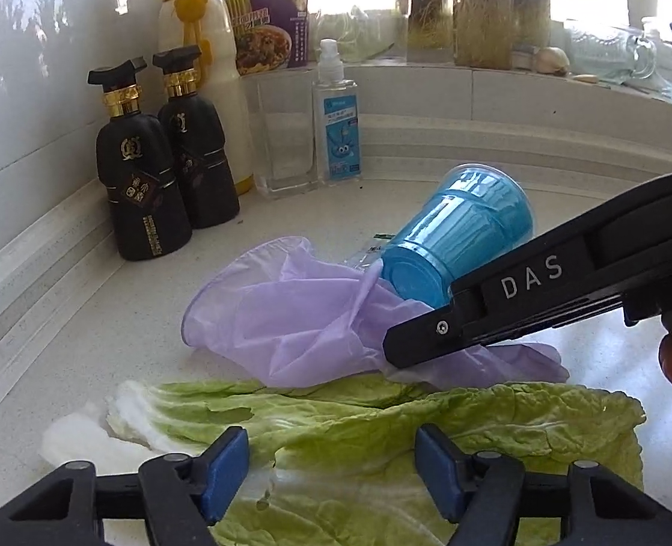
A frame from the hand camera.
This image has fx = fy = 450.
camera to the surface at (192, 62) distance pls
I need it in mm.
approximately 296 mm
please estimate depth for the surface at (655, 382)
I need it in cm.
approximately 17.1 cm
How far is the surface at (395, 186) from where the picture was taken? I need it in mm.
approximately 390 mm
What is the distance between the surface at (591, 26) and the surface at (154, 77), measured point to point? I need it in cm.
approximately 42.4 cm
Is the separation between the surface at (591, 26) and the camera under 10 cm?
no
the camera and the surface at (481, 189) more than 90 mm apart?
yes
